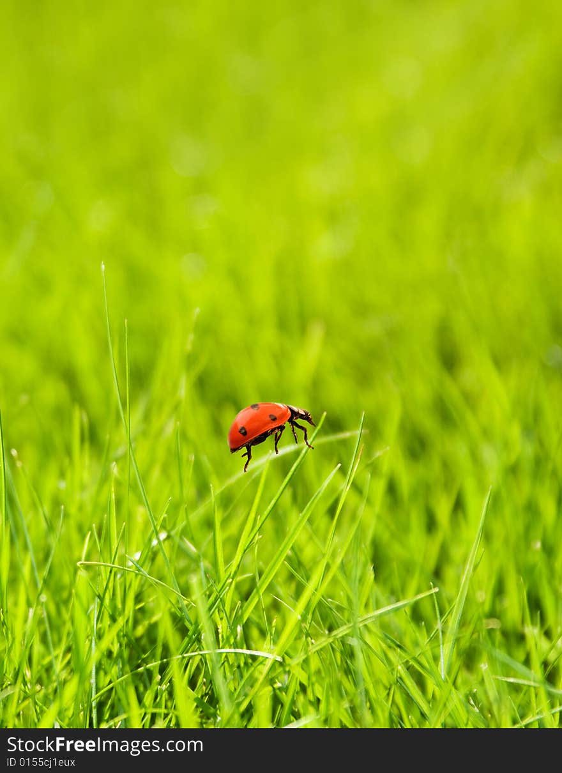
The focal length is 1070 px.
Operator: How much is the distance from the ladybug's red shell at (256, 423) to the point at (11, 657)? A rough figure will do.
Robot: 3 centimeters
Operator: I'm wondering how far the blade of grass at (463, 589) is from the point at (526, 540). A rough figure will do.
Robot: 3 centimeters
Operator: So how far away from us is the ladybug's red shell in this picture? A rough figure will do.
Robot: 10 centimeters
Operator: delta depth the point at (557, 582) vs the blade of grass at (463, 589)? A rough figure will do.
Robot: 2 centimeters
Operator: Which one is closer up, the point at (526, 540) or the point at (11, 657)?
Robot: The point at (11, 657)
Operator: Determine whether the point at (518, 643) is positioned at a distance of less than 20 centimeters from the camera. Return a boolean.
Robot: True
